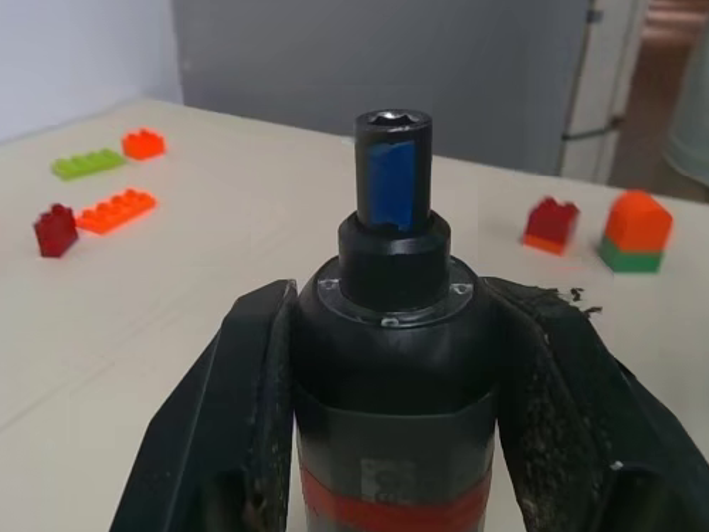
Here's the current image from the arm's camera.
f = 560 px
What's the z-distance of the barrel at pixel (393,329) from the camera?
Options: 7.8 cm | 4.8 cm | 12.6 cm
7.8 cm

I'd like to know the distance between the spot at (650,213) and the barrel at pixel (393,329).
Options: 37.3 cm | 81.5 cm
37.3 cm

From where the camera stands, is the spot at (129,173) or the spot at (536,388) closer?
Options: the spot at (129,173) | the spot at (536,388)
the spot at (536,388)

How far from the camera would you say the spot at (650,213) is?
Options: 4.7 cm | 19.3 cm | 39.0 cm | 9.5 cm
39.0 cm

